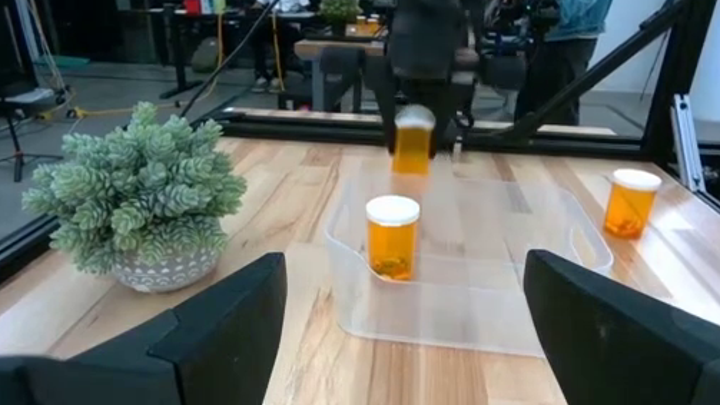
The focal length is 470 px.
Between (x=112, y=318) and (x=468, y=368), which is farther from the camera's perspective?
(x=112, y=318)

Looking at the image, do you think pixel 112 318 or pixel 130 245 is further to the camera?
pixel 112 318

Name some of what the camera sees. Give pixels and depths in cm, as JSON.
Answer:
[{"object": "table", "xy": [480, 395], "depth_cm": 31.2}]

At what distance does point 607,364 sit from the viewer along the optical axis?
0.245 feet

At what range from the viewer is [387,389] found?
0.315 meters

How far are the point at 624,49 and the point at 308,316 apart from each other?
1.969ft

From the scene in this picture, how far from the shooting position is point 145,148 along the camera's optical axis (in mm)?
348

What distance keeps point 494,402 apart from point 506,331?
0.195 feet

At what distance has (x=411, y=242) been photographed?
398 mm

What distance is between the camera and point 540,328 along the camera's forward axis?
0.320 ft

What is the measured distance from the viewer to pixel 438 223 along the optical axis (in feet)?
1.737

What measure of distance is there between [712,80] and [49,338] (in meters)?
4.102

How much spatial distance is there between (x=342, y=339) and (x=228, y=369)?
0.958 feet

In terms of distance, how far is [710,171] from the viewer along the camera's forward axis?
69.8 cm

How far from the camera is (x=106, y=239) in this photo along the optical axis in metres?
0.350

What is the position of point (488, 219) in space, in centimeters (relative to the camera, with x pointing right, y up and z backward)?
(15.0, -2.0, -53.9)

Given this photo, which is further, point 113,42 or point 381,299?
point 113,42

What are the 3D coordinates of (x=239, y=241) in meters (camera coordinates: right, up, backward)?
(-0.125, -0.040, -0.486)
